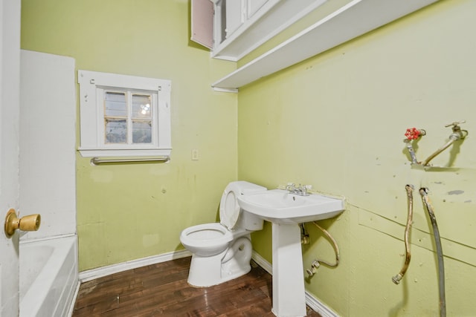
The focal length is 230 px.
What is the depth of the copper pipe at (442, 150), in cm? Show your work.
Endpoints: (423, 165), (457, 136)
Actual span ≈ 19.5 cm
Span in the image = sqrt((457 - 423)^2 + (165 - 136)^2) = 45 px
Depth = focal length * actual span / span in the image = 230 * 19.5 / 45 = 99.7 cm
